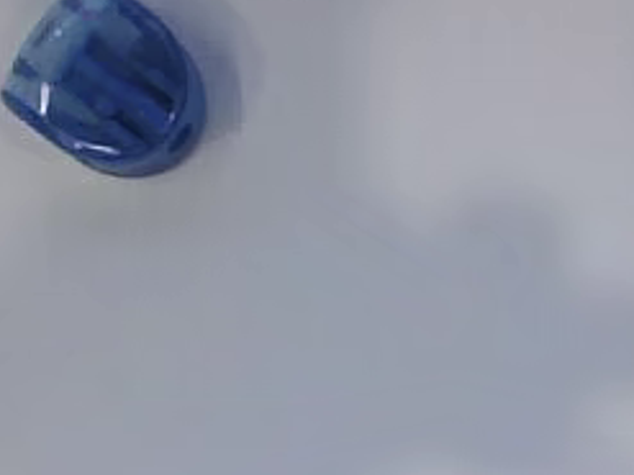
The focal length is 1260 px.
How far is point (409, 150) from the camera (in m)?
0.291
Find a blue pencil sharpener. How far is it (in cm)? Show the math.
Pixel: (106, 86)
Opposite edges: (37, 27), (191, 147)
Size in pixels = √((191 - 37)² + (147 - 27)²) = 195 px
Actual size ≈ 4.1 cm
Distance from the camera = focal length × actual size / size in pixels = 1260 × 4.1 / 195 = 26.5 cm
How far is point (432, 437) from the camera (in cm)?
29.0
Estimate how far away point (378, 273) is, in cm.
29.1
